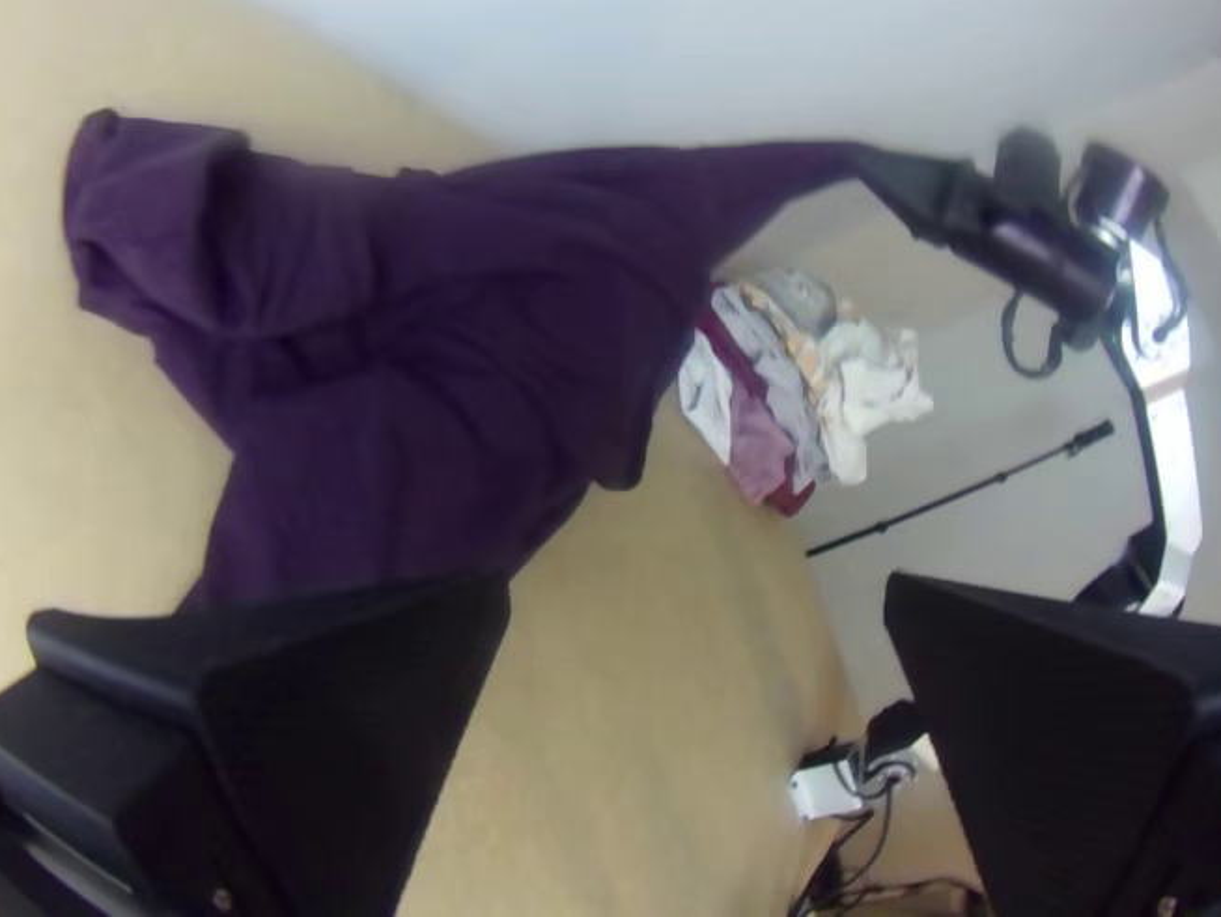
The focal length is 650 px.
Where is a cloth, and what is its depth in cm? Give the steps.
Pixel: (749, 329)
Edge pixels: (731, 285), (819, 480)
Apparent size = √((819 − 731)² + (480 − 285)²) = 214 px
Physical size ≈ 25.9 cm
Distance = focal length × physical size / apparent size = 650 × 25.9 / 214 = 78.7 cm
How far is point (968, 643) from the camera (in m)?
0.079
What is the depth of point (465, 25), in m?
0.516
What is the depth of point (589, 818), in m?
0.324
